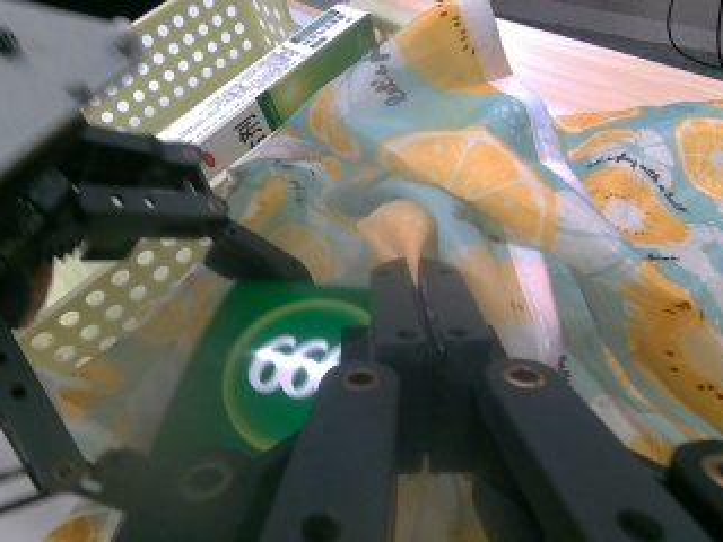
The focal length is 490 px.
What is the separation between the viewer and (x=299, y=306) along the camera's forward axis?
175 mm

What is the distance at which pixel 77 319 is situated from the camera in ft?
0.784

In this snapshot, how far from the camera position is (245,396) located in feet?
0.502

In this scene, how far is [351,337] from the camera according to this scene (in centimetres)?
9.2

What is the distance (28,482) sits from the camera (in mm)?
126

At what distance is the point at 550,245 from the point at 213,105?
7.81 inches

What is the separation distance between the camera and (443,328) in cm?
8.2

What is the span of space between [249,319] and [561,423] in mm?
133

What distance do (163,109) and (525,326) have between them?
38.8 centimetres

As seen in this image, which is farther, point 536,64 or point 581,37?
point 581,37

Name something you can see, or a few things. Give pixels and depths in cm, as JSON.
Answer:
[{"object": "pale yellow perforated basket", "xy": [195, 57], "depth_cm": 41.2}]

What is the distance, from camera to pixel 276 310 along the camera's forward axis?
17.5 cm

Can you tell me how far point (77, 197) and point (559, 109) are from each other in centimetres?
33.3

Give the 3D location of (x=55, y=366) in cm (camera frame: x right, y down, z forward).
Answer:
(-15.3, 4.8, 24.6)

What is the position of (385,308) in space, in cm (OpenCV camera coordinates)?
(0.4, 0.7, 8.9)

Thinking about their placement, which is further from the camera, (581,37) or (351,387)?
(581,37)

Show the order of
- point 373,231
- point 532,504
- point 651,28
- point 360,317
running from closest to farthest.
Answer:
point 532,504 < point 373,231 < point 360,317 < point 651,28

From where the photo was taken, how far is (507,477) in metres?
0.066
